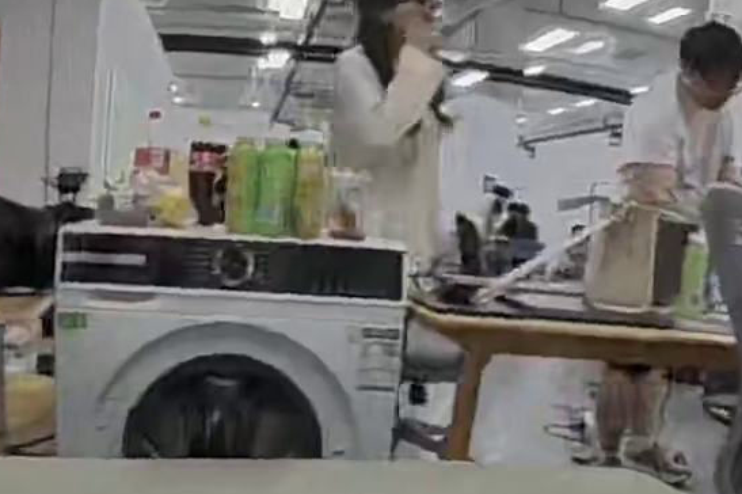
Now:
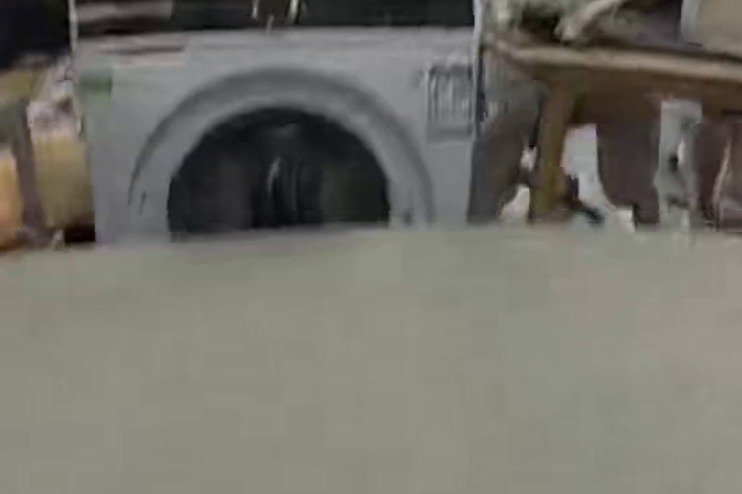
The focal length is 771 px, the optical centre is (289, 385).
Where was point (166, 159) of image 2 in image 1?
[126, 394]
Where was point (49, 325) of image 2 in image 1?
out of view
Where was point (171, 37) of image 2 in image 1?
[142, 286]
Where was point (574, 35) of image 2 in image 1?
[487, 303]
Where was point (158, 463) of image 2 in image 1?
out of view
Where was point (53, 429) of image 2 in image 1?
out of view
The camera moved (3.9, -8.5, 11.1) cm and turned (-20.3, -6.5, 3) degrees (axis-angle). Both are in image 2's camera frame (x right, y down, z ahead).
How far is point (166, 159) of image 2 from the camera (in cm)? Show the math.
In image 1: (126, 394)
Lens distortion: too large to triangulate
Depth by eye ≈ 111.9 cm
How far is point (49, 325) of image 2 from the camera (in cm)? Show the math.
In image 1: out of view, so can't triangulate
Depth by eye ≈ 69.1 cm
